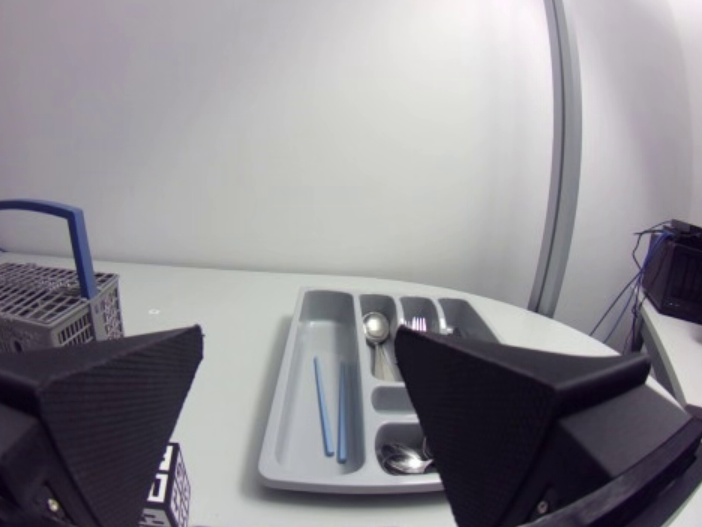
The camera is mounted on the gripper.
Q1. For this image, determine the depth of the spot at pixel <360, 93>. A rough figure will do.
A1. 28 in

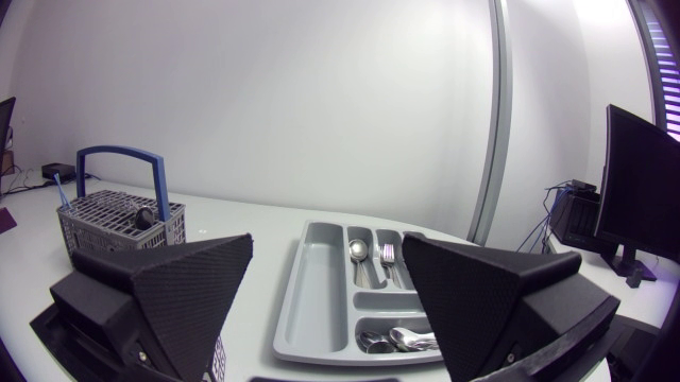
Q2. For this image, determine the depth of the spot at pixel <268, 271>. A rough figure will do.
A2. 16 in

